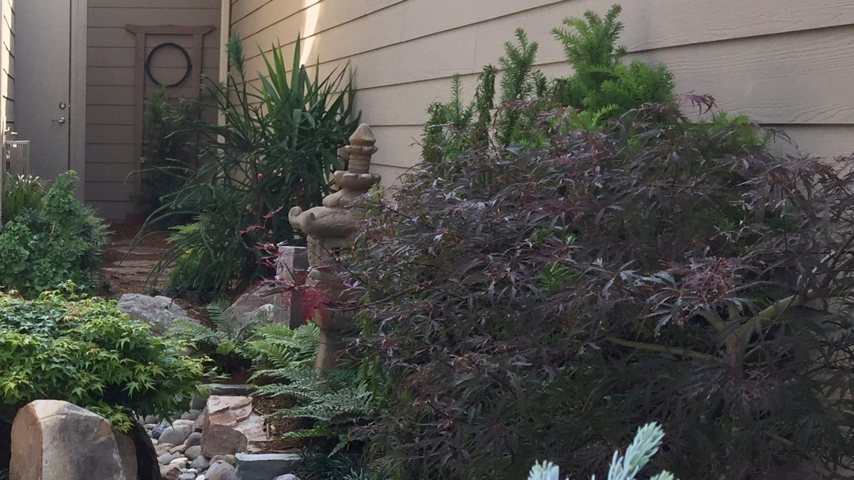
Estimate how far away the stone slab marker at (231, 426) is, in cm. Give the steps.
Edge pixels: (202, 430), (268, 430)
Physical size parallel to the image plane ≈ 32.1 cm
Size in pixels = 268 - 202 = 66 px
Focal length ≈ 1130 px
Depth = focal length × physical size / size in pixels = 1130 × 32.1 / 66 = 549.6 cm
